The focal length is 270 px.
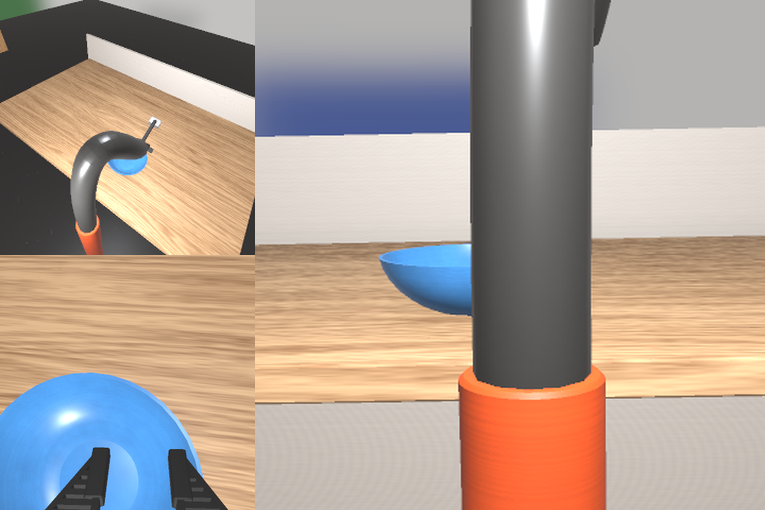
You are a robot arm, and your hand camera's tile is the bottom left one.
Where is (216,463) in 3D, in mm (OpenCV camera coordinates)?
(85, 77, 255)

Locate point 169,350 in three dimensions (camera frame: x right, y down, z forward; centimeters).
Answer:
(4.4, -3.3, 28.2)

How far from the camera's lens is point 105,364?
0.292 metres

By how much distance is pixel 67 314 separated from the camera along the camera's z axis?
0.311 metres

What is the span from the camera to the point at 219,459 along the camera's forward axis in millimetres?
255

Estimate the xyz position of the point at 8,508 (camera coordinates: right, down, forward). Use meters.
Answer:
(-0.110, 0.116, 0.256)

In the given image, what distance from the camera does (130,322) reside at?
0.969ft

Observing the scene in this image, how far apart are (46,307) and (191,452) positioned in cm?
22.8

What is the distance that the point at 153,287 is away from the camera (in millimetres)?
297

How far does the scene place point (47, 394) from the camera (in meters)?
0.254

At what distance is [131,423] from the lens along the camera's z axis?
10.35 inches

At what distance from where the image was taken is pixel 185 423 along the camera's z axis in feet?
0.874

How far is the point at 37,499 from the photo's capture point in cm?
27.0
